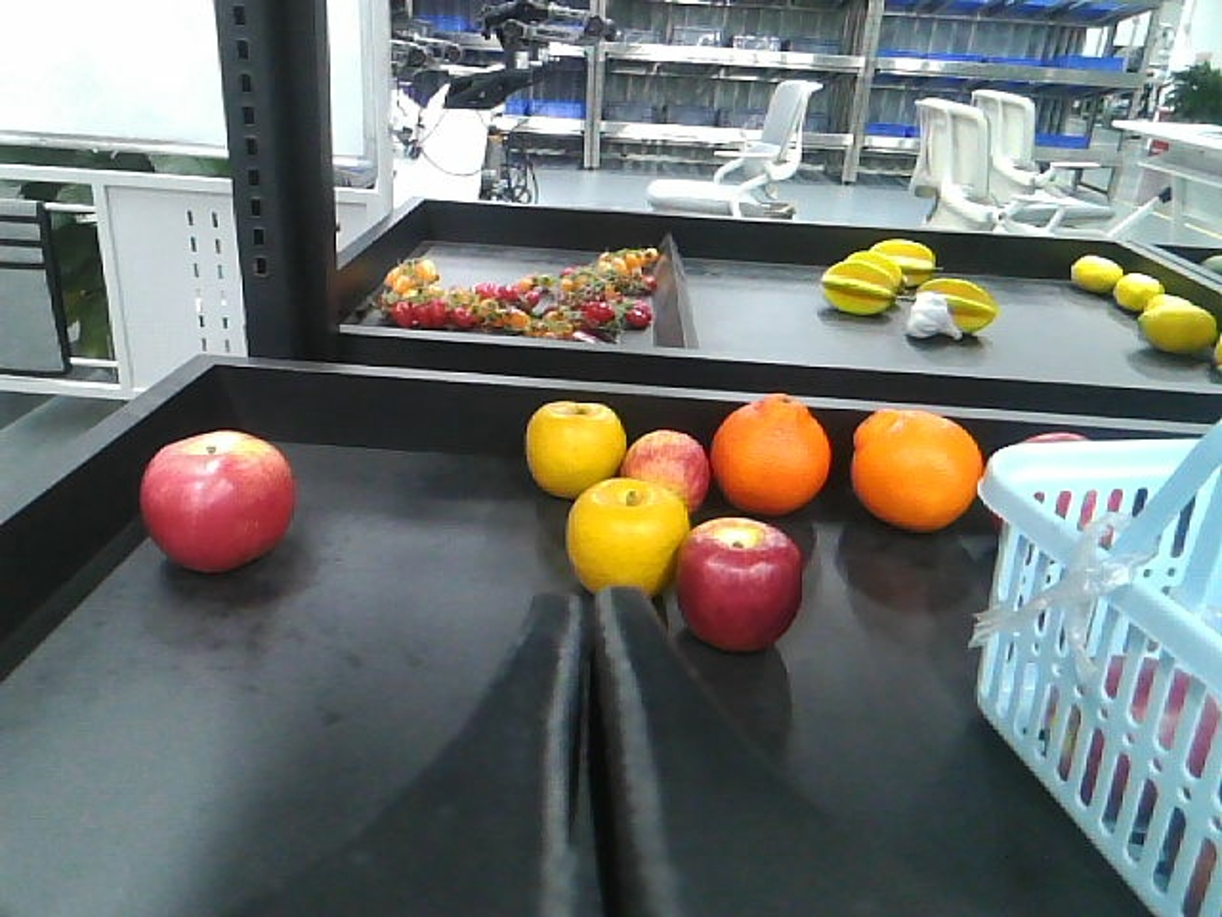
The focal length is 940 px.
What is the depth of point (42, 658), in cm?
53.7
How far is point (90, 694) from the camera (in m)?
0.51
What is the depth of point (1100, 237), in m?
1.54
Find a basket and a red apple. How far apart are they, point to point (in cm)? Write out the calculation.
Basket: pixel (1100, 663), depth ≈ 42.6 cm
Red apple: pixel (218, 491), depth ≈ 59.3 cm
Gap in the image plane ≈ 46.4 cm
Depth gap = 59.3 − 42.6 = 16.7 cm
Distance = √(gap in the image plane² + depth gap²) = √(46.4² + 16.7²) = 49.3 cm
